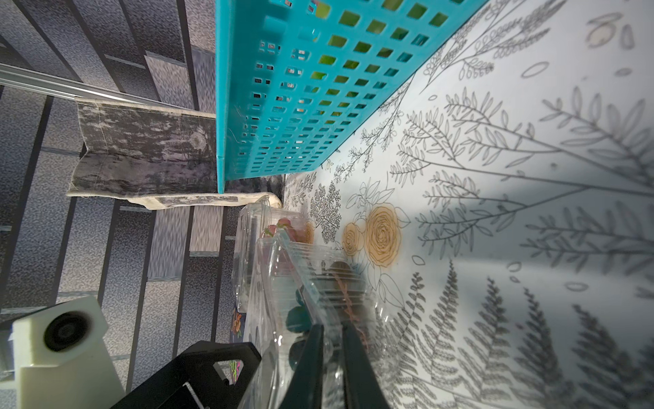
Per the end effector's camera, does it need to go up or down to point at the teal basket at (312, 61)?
Up.
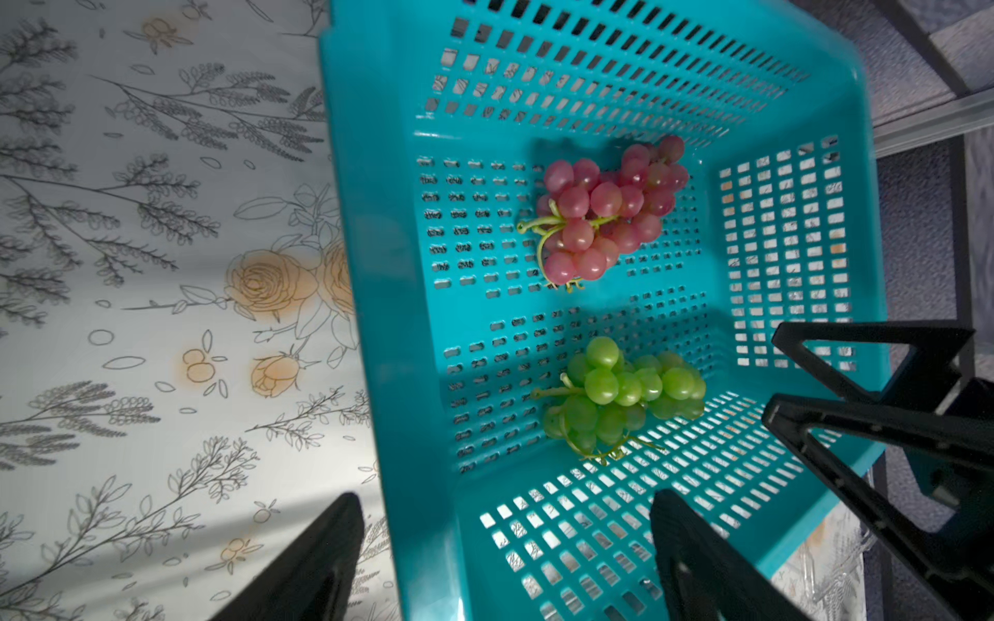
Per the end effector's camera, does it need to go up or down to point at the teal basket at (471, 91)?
Up.
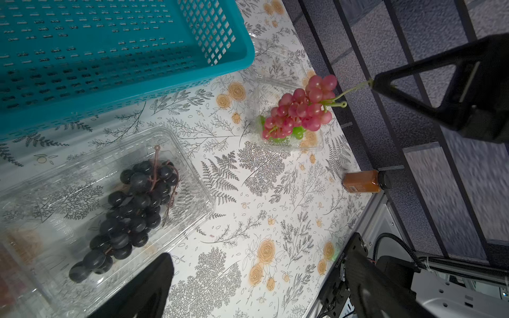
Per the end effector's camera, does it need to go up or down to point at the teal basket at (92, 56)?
Up.
